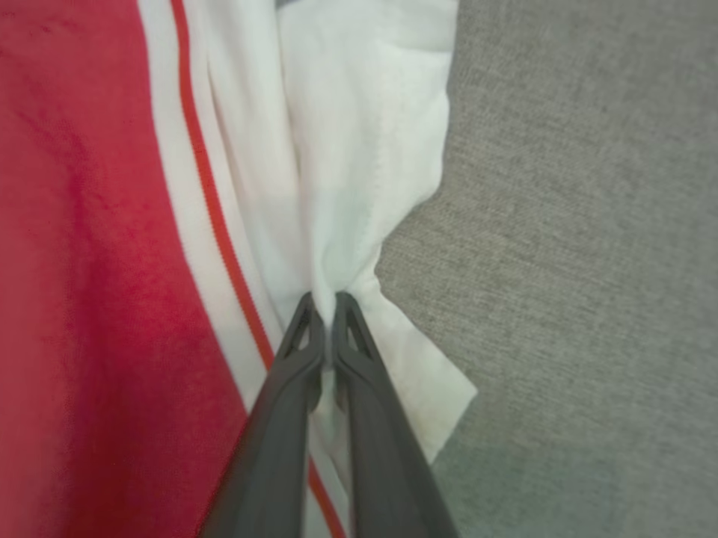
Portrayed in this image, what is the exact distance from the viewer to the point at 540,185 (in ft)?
0.346

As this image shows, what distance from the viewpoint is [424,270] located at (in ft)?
0.337

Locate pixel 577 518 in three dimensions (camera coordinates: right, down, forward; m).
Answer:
(0.063, 0.072, 0.111)

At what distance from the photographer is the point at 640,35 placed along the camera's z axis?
4.30 inches

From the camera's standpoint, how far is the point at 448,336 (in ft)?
0.341

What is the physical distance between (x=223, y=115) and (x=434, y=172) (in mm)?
58

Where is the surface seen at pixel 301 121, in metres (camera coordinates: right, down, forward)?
(-0.015, -0.037, 0.091)

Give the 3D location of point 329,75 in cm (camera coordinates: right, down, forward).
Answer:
(-0.7, -4.8, 9.1)

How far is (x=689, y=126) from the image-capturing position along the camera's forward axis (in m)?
0.111

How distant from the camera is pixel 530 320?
10.6cm

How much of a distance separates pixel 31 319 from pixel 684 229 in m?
0.185

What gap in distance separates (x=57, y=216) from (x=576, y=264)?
14.5 centimetres

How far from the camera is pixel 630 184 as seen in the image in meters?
0.109

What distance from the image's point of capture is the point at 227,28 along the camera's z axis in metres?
0.092

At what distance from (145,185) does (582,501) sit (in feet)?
0.502

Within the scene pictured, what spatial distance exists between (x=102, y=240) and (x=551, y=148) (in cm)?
12.7

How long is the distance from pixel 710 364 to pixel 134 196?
0.558 ft

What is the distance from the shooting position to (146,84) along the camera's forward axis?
0.094 meters
